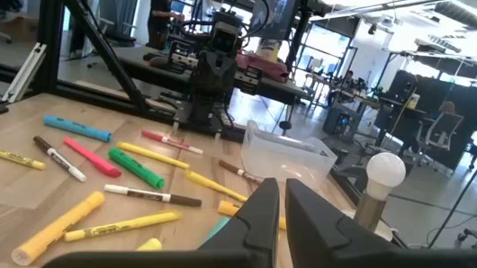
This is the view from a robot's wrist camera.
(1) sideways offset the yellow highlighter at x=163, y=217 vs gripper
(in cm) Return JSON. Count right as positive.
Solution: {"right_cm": -13.0}
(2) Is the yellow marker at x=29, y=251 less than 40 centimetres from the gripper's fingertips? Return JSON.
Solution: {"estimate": true}
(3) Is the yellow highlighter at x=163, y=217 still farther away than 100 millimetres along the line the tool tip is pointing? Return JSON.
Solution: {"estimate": true}
